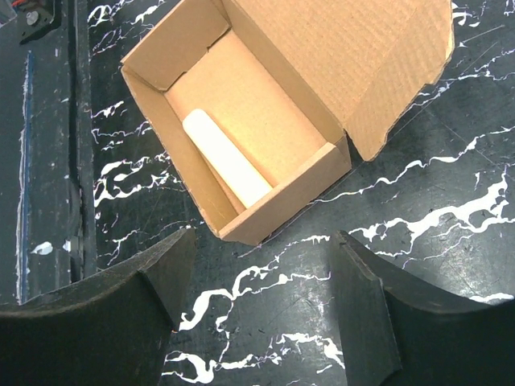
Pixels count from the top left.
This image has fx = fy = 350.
Is the fingertip distance to the pale yellow stick at x=245, y=180 shorter than 2 inches?
Nope.

Is the fingertip distance to the box at x=303, y=71 shorter than 8 inches?
Yep.

